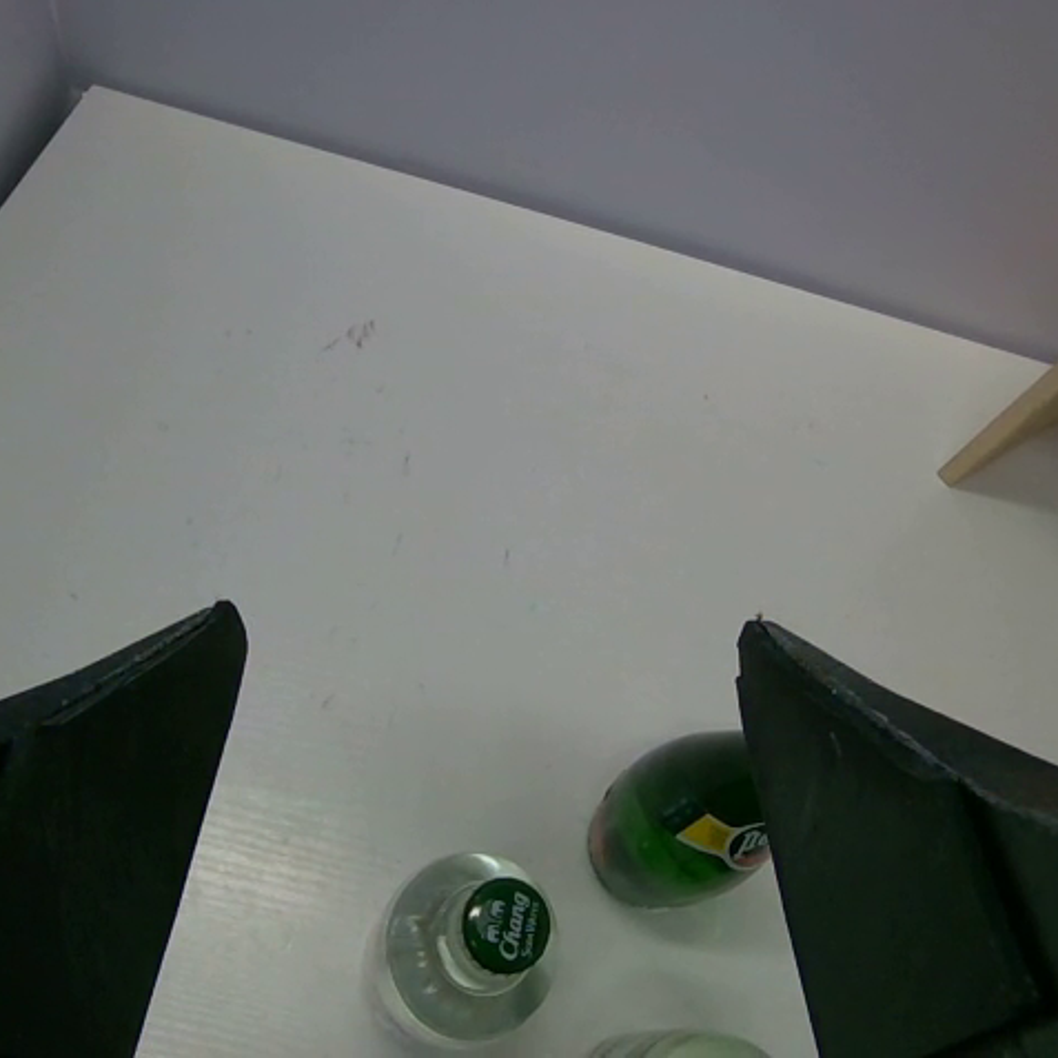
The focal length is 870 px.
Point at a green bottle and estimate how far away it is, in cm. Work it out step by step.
Position in the image: (675, 830)
Edge pixels: (655, 751), (693, 902)
Apparent span = √((693 - 655)² + (902 - 751)²) = 156 px
Real span ≈ 6.6 cm
Distance from the camera = focal length × real span / apparent span = 870 × 6.6 / 156 = 36.8 cm
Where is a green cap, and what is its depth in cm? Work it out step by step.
Position in the image: (509, 914)
Edge pixels: (464, 927), (551, 927)
Apparent span = 551 - 464 = 87 px
Real span ≈ 2.6 cm
Distance from the camera = focal length × real span / apparent span = 870 × 2.6 / 87 = 26.0 cm
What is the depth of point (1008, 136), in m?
0.59
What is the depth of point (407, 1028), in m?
0.30
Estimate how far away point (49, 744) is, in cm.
9.1
